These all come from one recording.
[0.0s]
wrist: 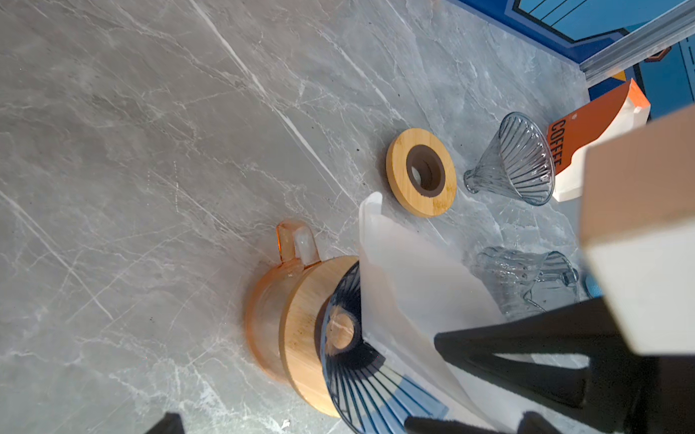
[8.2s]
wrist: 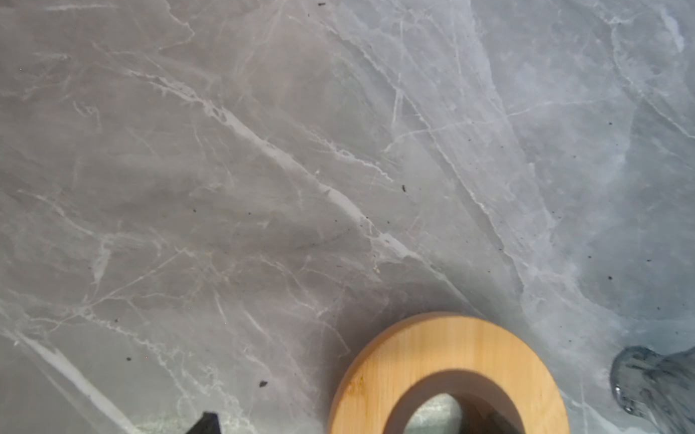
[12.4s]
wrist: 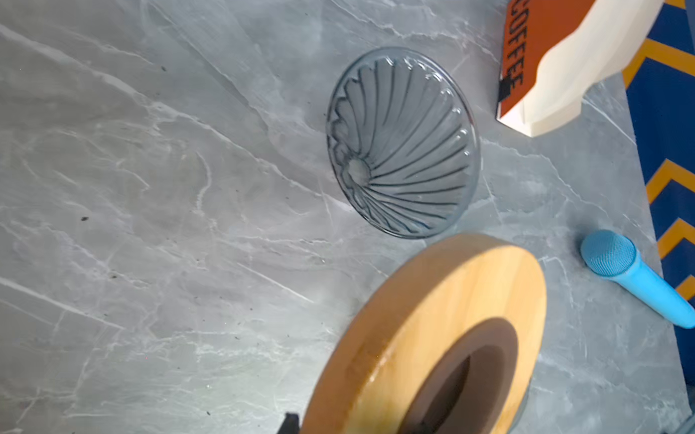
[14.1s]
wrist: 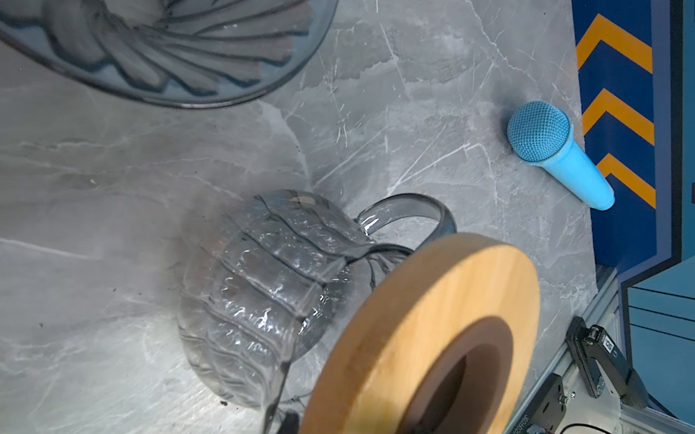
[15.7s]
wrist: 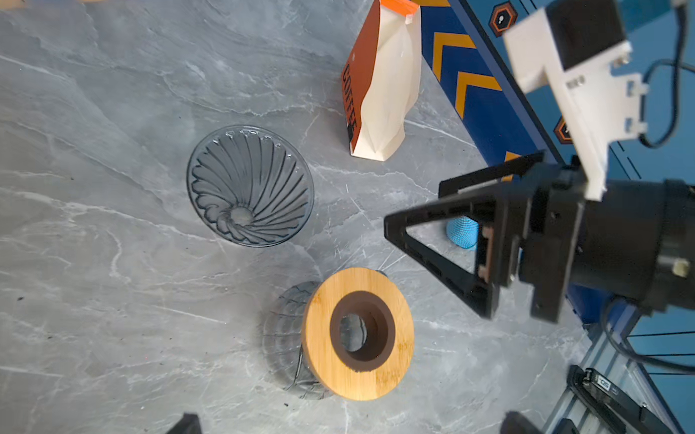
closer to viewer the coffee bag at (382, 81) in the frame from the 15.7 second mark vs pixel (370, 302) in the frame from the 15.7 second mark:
pixel (370, 302) in the frame from the 15.7 second mark
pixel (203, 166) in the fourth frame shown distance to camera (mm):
174
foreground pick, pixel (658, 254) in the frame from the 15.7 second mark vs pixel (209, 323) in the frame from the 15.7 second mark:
pixel (658, 254) in the frame from the 15.7 second mark
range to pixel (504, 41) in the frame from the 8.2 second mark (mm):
176
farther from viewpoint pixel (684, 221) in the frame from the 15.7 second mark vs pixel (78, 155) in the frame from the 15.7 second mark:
pixel (78, 155) in the frame from the 15.7 second mark
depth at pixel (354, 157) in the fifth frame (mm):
470
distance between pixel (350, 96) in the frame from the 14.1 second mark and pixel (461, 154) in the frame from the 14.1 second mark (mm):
118
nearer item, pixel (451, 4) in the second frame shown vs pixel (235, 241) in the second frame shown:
pixel (235, 241) in the second frame shown
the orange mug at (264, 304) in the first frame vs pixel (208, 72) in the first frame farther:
pixel (208, 72) in the first frame
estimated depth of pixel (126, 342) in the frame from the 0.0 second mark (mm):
244
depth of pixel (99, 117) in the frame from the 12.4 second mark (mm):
220
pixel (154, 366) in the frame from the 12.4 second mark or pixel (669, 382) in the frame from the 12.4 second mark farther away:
pixel (669, 382) in the frame from the 12.4 second mark
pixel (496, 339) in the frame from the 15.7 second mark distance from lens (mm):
470
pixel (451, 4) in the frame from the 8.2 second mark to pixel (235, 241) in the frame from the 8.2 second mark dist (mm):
152
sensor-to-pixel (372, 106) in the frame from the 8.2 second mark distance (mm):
165
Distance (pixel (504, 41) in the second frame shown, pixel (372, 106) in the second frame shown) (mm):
77
